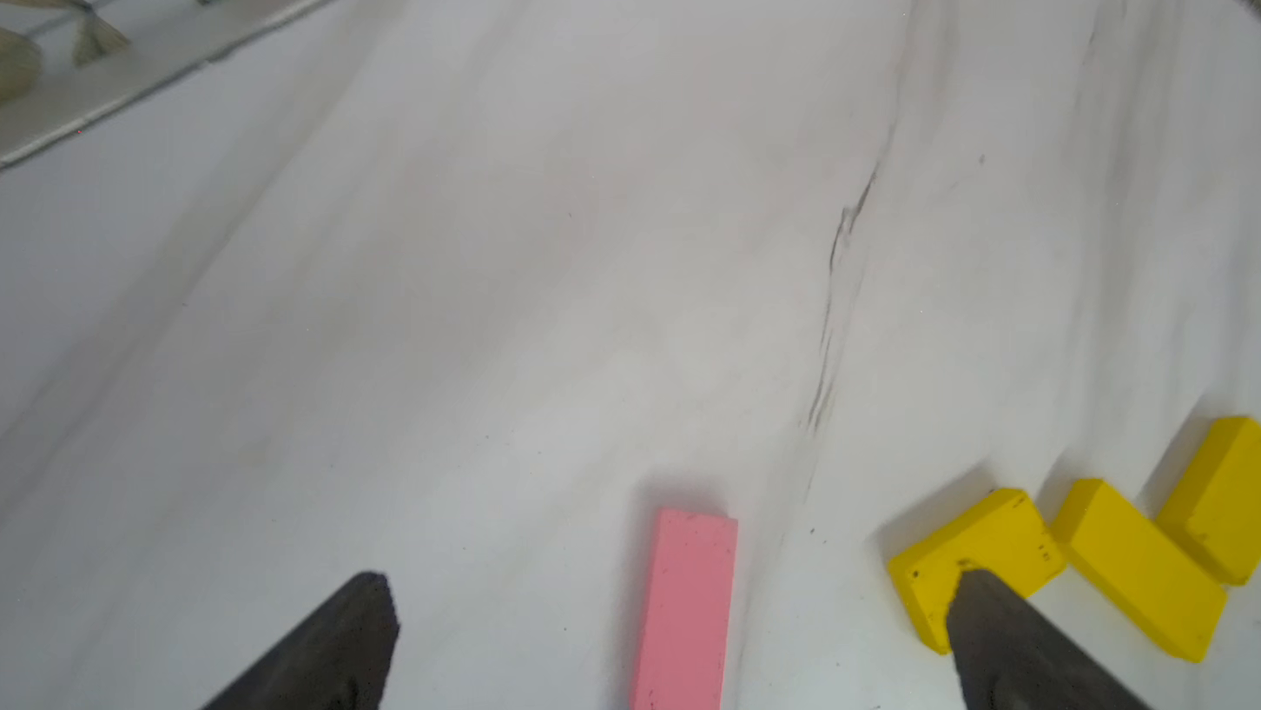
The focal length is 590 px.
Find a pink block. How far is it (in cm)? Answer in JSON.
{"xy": [684, 618], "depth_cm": 19.7}
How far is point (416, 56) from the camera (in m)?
0.259
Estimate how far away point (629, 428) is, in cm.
22.6
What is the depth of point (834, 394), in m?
0.240
